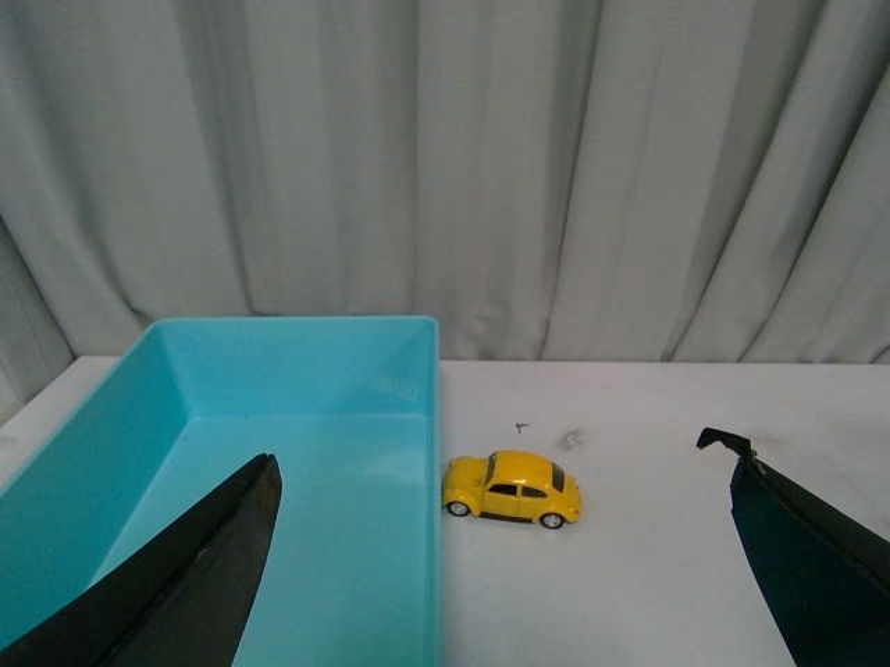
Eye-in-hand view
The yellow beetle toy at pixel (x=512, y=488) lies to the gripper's right.
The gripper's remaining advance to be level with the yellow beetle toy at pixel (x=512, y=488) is 9 in.
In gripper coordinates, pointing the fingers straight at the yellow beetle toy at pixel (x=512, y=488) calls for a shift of 2 in to the right and 9 in down.
